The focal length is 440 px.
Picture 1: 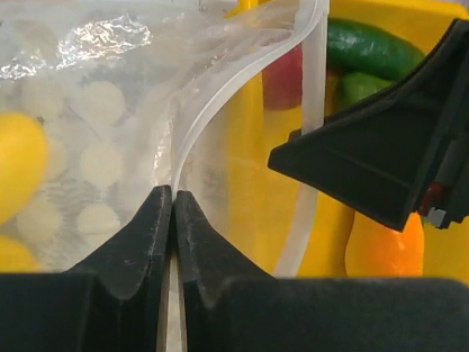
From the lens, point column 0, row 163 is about 24.2 cm away.
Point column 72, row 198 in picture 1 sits 30.6 cm from the camera.
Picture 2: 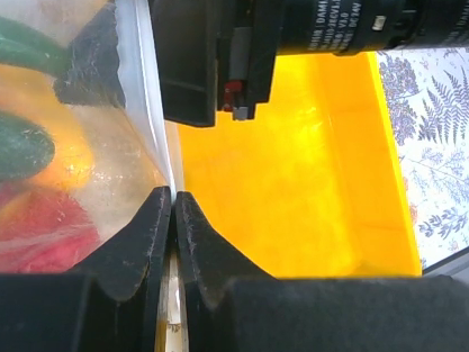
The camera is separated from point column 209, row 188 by 38.9 cm.
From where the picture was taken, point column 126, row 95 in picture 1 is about 32.6 cm away.
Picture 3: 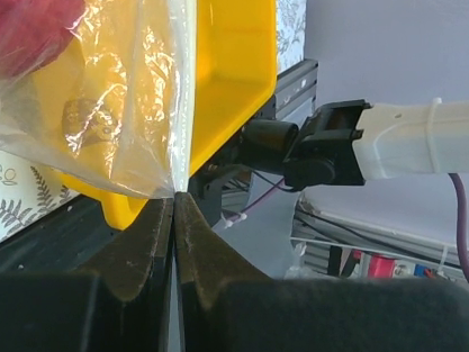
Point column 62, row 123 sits 15.4 cm from the camera.
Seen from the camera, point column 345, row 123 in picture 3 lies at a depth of 45.7 cm.
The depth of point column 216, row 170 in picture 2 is 39.3 cm.
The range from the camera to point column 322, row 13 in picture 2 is 17.0 cm.
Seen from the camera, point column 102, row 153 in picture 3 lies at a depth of 15.0 cm.
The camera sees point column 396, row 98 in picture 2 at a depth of 54.7 cm.
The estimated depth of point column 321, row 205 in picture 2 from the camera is 47.2 cm.
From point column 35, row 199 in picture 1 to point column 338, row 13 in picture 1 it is 28.7 cm.
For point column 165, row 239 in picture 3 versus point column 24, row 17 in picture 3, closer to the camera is point column 165, row 239 in picture 3.
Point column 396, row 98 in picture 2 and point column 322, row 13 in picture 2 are 41.0 cm apart.
